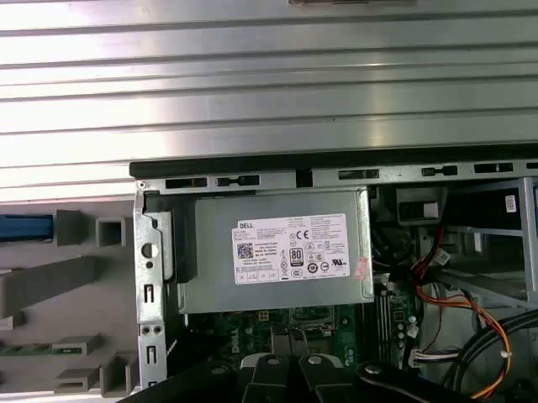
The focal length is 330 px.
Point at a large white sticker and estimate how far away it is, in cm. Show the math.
Location: (292, 247)
Edge pixels: (232, 253), (348, 245)
Size in pixels = √((348 - 232)² + (253 - 245)²) = 116 px
Physical size ≈ 7.8 cm
Depth = focal length · physical size / size in pixels = 330 · 7.8 / 116 = 22.2 cm
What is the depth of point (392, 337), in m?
0.35
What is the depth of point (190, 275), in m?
0.22
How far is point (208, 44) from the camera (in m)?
0.39
